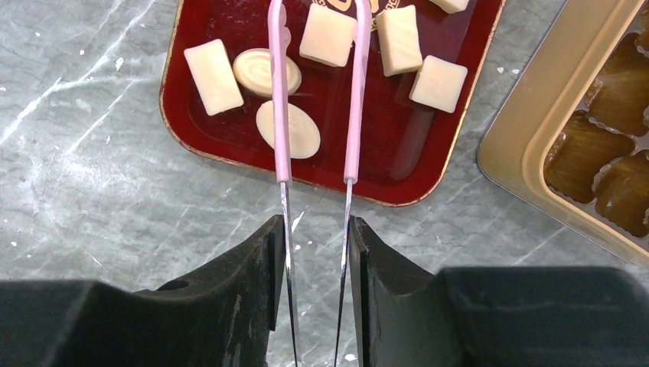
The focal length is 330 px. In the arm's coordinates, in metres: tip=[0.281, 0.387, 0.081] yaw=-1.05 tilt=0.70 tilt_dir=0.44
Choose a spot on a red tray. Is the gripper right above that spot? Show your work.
Red tray: pixel (409, 135)
Spot straight below the gripper: (315, 192)
Gap right in the picture ≈ 0.061 m
Gap up in the picture ≈ 0.036 m
Picture right, in the arm's axes = (cos(yaw), sin(yaw)) = (cos(-1.05), sin(-1.05)) = (0.498, -0.867)
Picture up, in the arm's axes = (-sin(yaw), cos(yaw)) = (0.867, 0.498)
Move = gap right × picture right + gap up × picture up = 0.061 × (0.498, -0.867) + 0.036 × (0.867, 0.498) = (0.062, -0.035) m
New position = tip + move = (0.281, 0.387) + (0.062, -0.035) = (0.343, 0.352) m
Distance to move = √(0.062² + (-0.035)²) = 0.071 m
Lined up (within 0.02 m)? 0.071 ≥ 0.02, so no
